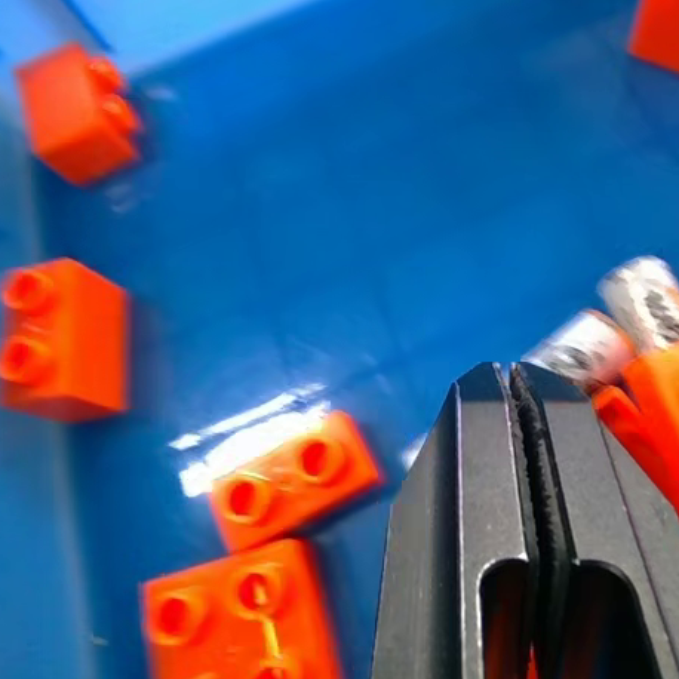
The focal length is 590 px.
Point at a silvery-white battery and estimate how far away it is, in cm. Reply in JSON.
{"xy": [644, 297], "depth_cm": 11.6}
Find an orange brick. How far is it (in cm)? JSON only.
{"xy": [58, 363], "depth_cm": 12.3}
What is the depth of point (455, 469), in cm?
7.0
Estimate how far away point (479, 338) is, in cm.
13.2
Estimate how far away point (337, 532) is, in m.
0.12
